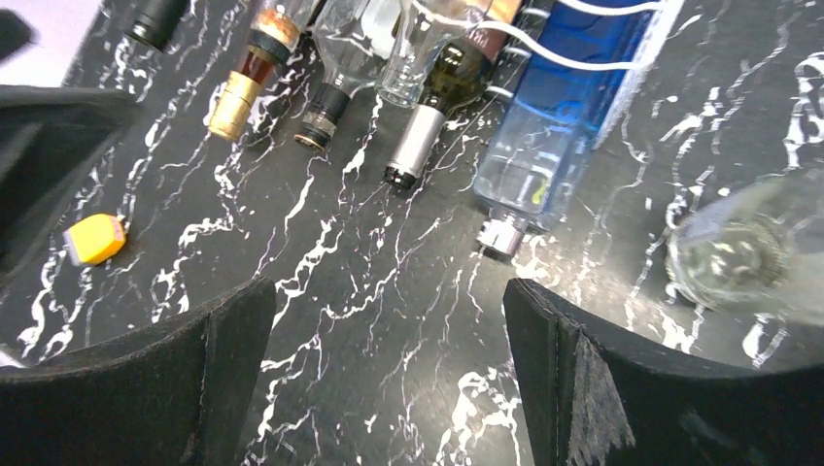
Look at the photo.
If this photo were flipped horizontally, left to right, would the blue bottle at (533, 162) be on the left or right side of the black cap at (401, 180)?
Left
Is it wrong to say that the blue bottle at (533, 162) sits right of the black cap at (401, 180) from the camera's point of view?
No
